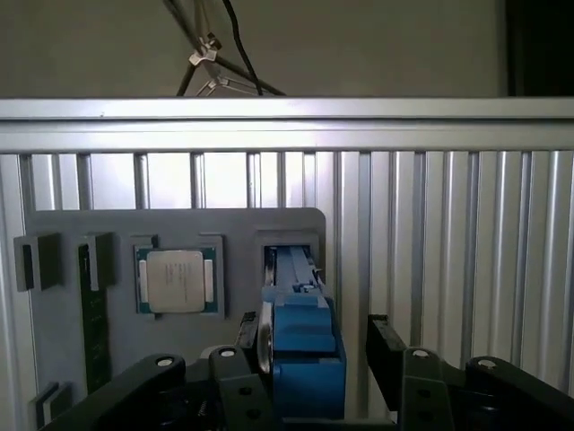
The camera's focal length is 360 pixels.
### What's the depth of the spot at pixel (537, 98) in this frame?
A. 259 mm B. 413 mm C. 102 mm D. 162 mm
A.

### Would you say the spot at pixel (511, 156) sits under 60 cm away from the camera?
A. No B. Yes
B.

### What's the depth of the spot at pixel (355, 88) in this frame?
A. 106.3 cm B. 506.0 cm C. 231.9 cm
A.

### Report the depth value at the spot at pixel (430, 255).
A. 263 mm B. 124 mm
A.

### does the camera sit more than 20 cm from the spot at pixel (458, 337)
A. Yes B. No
A.

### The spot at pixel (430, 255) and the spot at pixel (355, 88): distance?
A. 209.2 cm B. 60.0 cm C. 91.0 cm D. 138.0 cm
C.

